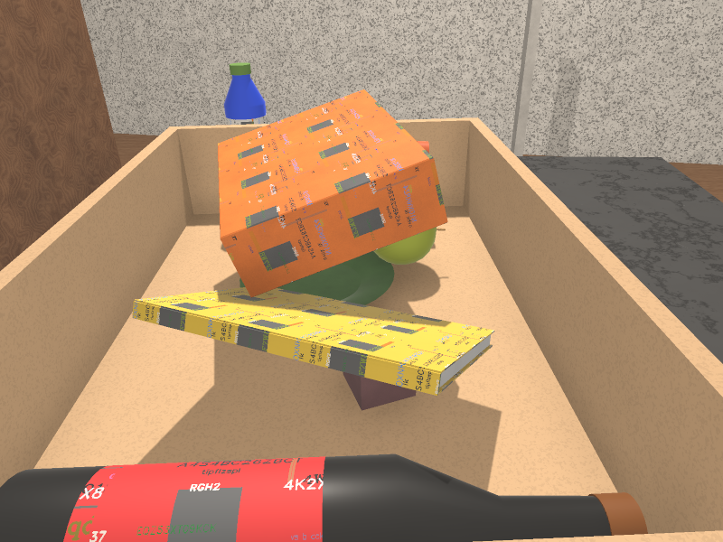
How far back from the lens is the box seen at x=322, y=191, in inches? 15.0 inches
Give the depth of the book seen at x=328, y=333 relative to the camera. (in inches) 12.2 inches
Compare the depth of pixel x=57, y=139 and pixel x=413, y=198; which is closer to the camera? pixel x=413, y=198
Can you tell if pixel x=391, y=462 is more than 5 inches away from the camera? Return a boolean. true
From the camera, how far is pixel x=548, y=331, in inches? 16.8 inches
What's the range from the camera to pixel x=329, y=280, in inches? 21.6 inches
